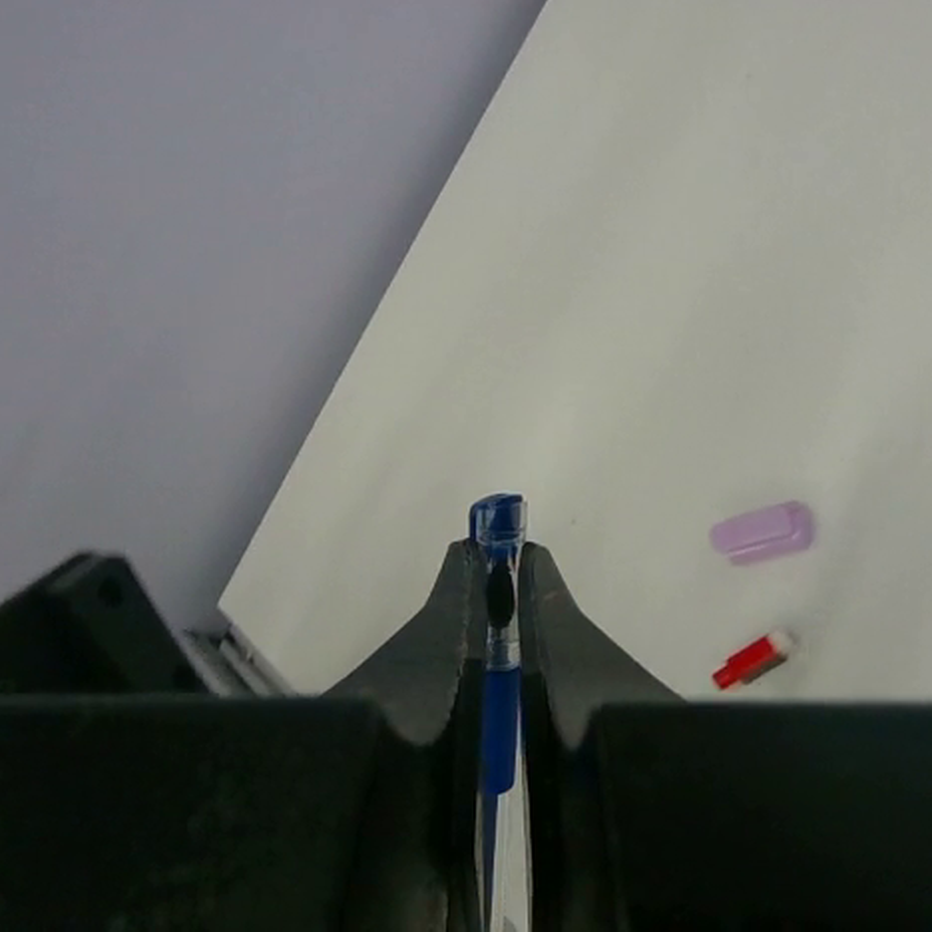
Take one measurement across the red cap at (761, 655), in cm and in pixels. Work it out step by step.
Actual size ~ 4.1 cm
Endpoints: (716, 682), (793, 637)
Size in the image = sqrt((793 - 716)**2 + (682 - 637)**2) = 89 px
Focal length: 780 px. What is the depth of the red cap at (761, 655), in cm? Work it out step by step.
Depth = focal length * actual size / size in the image = 780 * 4.1 / 89 = 35.9 cm
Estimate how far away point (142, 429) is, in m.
0.62
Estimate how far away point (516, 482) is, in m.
0.51
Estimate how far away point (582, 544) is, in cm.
45.5
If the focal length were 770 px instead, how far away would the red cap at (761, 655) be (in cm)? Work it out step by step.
Depth = focal length * actual size / size in the image = 770 * 4.1 / 89 = 35.5 cm
